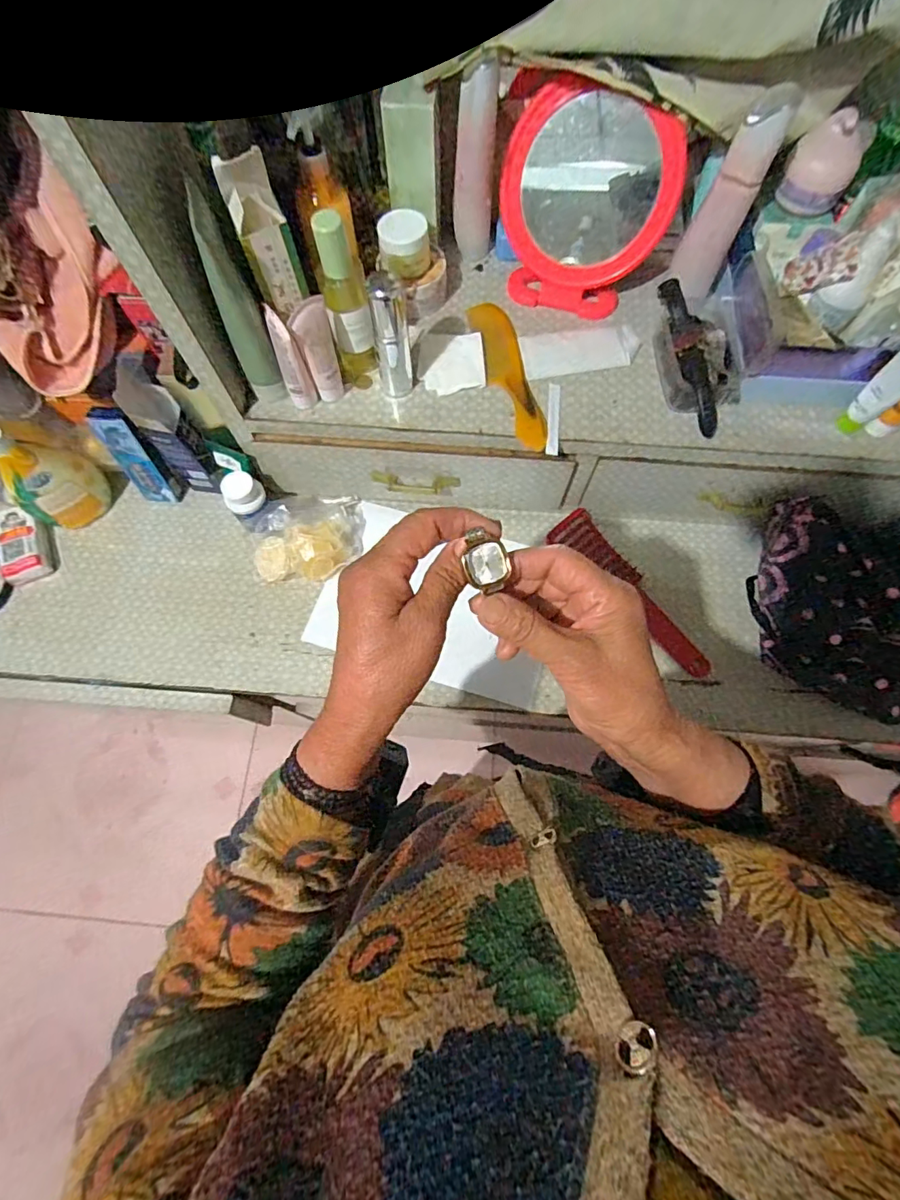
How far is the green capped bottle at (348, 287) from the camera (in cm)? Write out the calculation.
Edges: (319, 210), (368, 387)
Real size ≈ 18.2 cm
Size in the image = √((368 − 319)² + (387 − 210)²) = 184 px
Focal length ≈ 510 px
Depth = focal length × real size / size in the image = 510 × 18.2 / 184 = 50.4 cm
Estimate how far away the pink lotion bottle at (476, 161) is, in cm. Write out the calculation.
Edges: (480, 60), (469, 265)
Real size ≈ 22.3 cm
Size in the image = √((480 − 469)² + (265 − 60)²) = 205 px
Depth = focal length × real size / size in the image = 510 × 22.3 / 205 = 55.5 cm
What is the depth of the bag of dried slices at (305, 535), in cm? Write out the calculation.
Edges: (245, 526), (364, 526)
Real size ≈ 15.3 cm
Size in the image = 364 − 245 = 119 px
Depth = focal length × real size / size in the image = 510 × 15.3 / 119 = 65.6 cm
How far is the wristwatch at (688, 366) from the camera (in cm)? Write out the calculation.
Edges: (669, 278), (715, 434)
Real size ≈ 17.5 cm
Size in the image = √((715 − 669)² + (434 − 278)²) = 163 px
Depth = focal length × real size / size in the image = 510 × 17.5 / 163 = 54.8 cm
